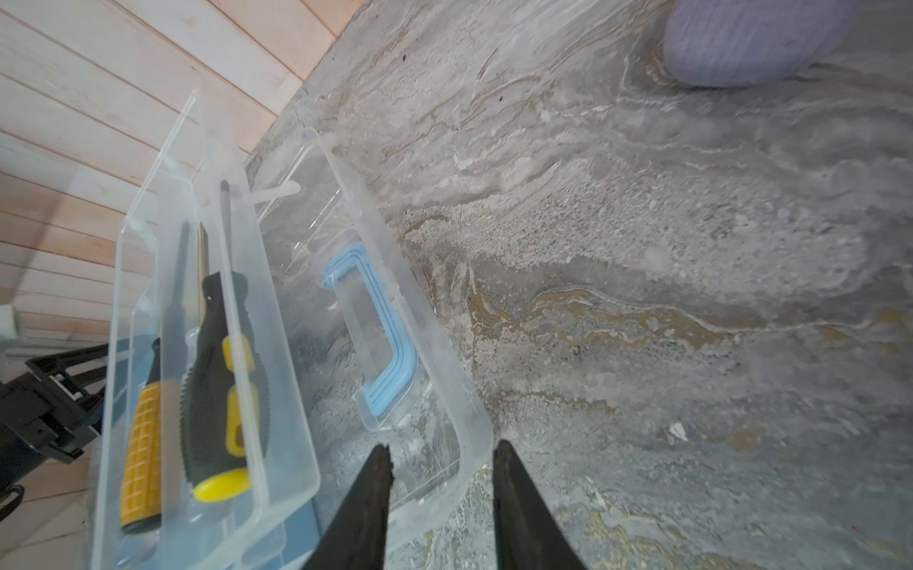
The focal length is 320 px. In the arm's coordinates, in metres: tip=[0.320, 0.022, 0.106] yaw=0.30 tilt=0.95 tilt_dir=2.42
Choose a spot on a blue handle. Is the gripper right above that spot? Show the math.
Blue handle: at (390, 345)
Going straight down, the gripper lands at: (536, 426)
Error right in the picture ≈ -0.103 m
Error up in the picture ≈ 0.046 m
Picture right, in the arm's axes = (cos(yaw), sin(yaw)) = (cos(0.30), sin(0.30)) = (0.955, 0.296)
Picture up, in the arm's axes = (-sin(yaw), cos(yaw)) = (-0.296, 0.955)
Move = error right × picture right + error up × picture up = -0.103 × (0.955, 0.296) + 0.046 × (-0.296, 0.955) = (-0.112, 0.013) m
Target = tip + move = (0.320, 0.022) + (-0.112, 0.013) = (0.208, 0.035) m
Distance to move = √((-0.112)² + 0.013²) = 0.113 m
Lined up (within 0.02 m)? 0.113 ≥ 0.02, so no
